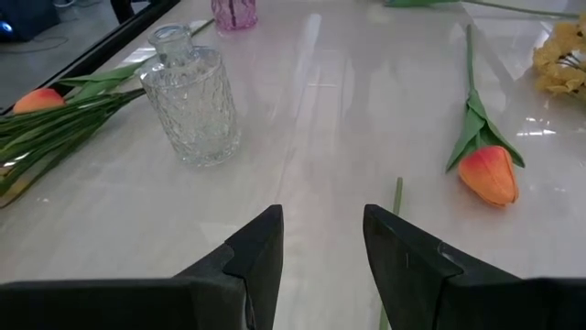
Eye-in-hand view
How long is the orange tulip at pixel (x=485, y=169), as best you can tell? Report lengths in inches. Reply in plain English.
It's about 1.7 inches long.

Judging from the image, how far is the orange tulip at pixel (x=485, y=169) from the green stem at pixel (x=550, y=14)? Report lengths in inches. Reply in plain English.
Estimated: 15.3 inches.

